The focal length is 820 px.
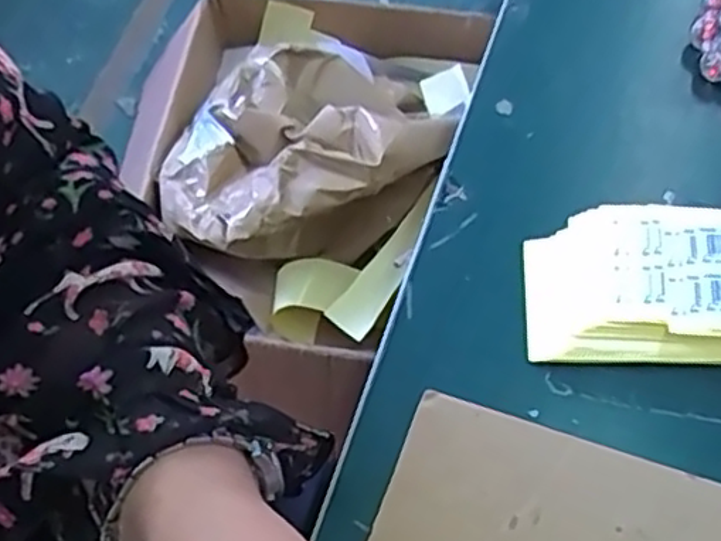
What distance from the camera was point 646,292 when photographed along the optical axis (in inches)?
12.45

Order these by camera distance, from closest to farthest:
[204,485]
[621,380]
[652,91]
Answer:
[204,485], [621,380], [652,91]

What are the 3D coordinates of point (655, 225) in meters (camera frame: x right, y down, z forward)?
(0.121, -0.019, 0.330)

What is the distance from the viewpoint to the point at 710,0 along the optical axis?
0.392 metres

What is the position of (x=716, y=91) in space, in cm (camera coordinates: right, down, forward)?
(16.6, -8.4, 37.9)

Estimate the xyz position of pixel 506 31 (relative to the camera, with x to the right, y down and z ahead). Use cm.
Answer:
(7.1, -11.4, 40.4)

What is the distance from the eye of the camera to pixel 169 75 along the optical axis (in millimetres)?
1031

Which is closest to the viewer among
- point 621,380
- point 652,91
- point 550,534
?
point 550,534

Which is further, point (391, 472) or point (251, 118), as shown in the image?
point (251, 118)

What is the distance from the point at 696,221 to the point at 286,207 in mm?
508

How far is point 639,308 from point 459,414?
8.3cm

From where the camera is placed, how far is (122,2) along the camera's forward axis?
159.2 centimetres

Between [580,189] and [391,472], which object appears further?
[580,189]

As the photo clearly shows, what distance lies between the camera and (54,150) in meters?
0.333

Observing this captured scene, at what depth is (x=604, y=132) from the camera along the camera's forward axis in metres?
0.369

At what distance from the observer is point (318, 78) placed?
979 mm

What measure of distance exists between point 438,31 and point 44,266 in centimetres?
83.4

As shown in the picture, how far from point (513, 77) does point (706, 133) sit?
92 mm

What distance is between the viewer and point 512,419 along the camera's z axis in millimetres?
304

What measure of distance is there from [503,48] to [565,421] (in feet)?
0.614

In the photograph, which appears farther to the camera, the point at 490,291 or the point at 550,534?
the point at 490,291

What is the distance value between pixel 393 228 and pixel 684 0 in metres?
0.520

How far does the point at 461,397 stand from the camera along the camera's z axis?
0.311 m
